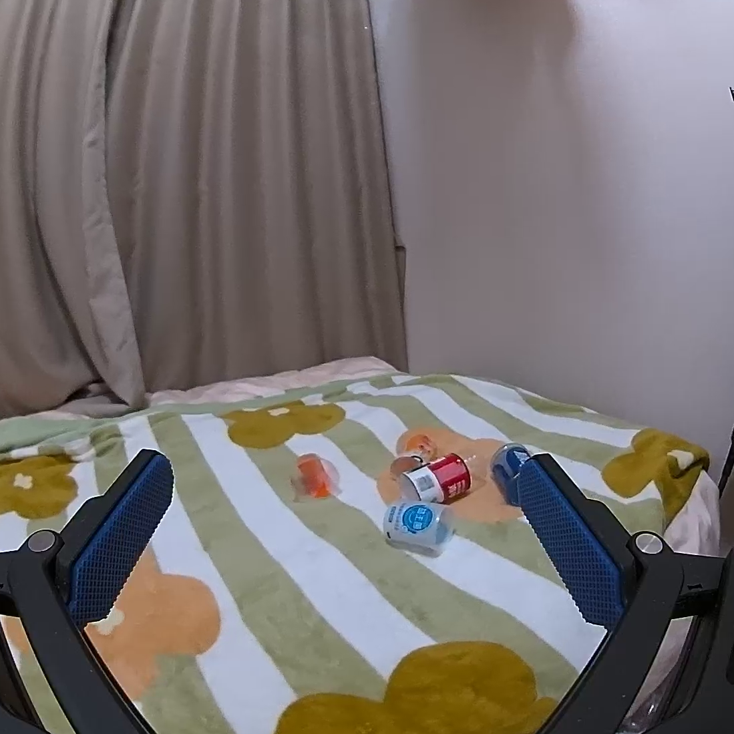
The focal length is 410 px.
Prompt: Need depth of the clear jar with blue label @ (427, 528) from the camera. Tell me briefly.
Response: About 17.0 inches.

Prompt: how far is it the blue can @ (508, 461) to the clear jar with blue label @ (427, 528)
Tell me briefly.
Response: 6.8 inches or so.

